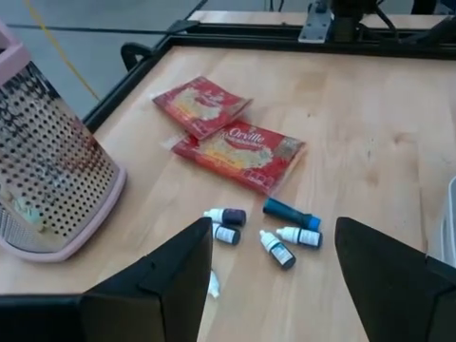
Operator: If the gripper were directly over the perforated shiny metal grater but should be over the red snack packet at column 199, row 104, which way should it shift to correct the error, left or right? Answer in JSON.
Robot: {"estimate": "right"}
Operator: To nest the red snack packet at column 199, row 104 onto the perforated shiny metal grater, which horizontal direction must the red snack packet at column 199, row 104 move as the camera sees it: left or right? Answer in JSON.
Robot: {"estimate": "left"}
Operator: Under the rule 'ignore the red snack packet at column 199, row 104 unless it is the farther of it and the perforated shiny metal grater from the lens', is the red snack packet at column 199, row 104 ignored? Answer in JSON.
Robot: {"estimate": "no"}
